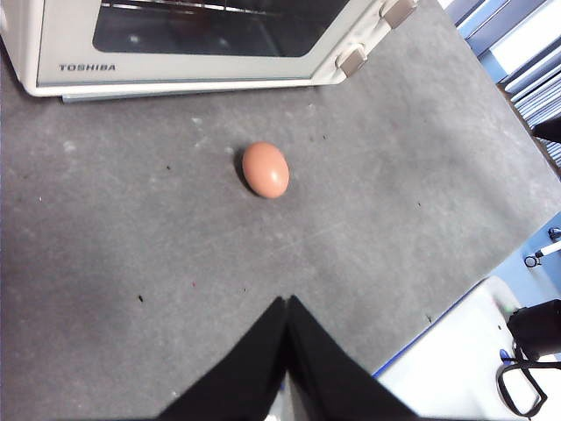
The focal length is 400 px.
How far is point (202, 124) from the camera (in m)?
0.411
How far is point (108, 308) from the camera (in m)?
0.288
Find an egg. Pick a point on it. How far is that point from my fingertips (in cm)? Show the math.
Where the fingertips would meet: at (290, 306), depth ≈ 12.3 cm
Egg: at (264, 162), depth ≈ 38.5 cm
Ahead = object depth − fingertip depth = 38.5 − 12.3 = 26.2 cm
Right of the fingertips ≈ -2.3 cm
Down from the fingertips ≈ -7.7 cm
Total distance = √(ahead² + right² + down²) = √(26.2² + (-2.3)² + (-7.7)²) = 27.4 cm
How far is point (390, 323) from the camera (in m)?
0.427
